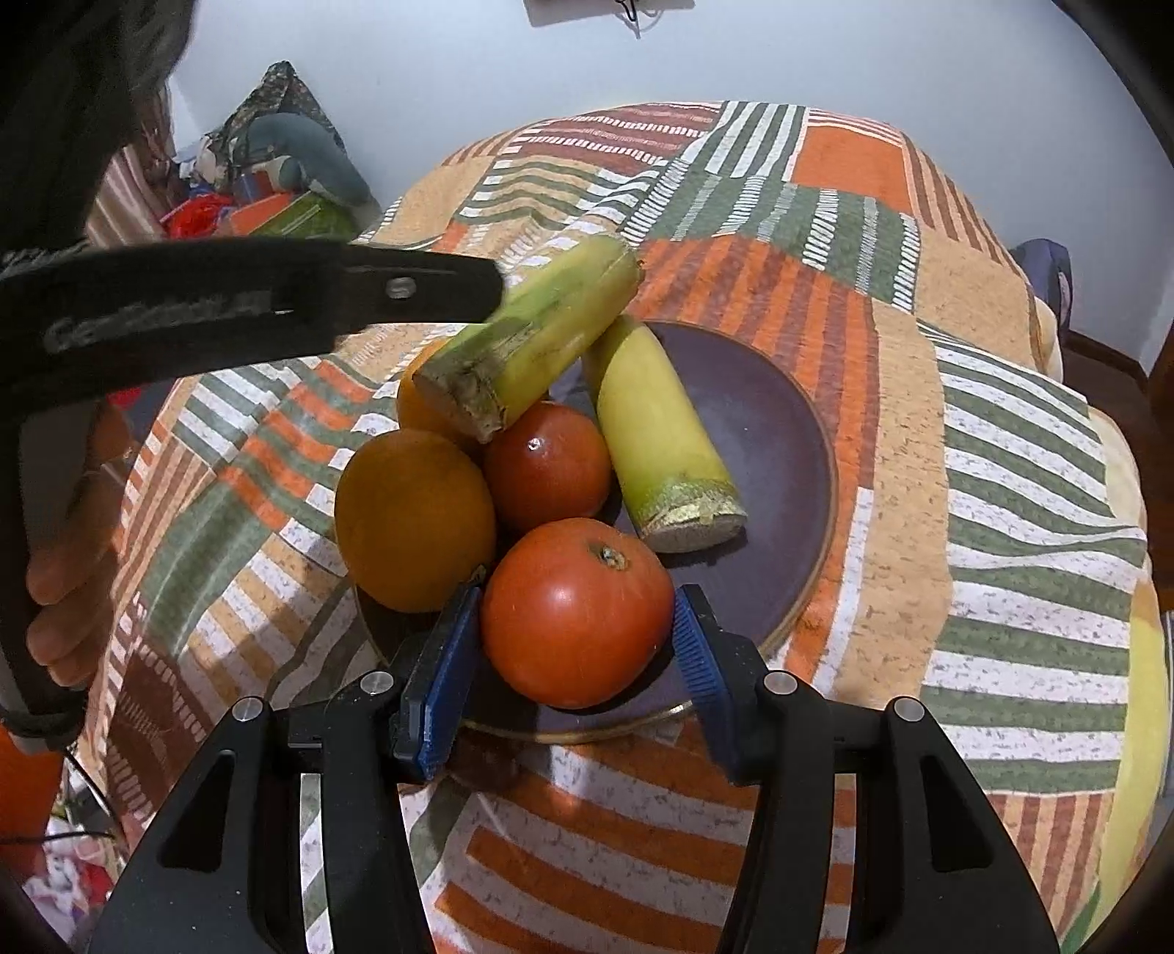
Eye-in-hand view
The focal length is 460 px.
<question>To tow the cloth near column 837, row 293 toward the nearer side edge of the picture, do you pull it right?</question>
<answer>Yes.</answer>
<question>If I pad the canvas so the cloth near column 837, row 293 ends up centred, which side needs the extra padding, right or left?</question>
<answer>Right.</answer>
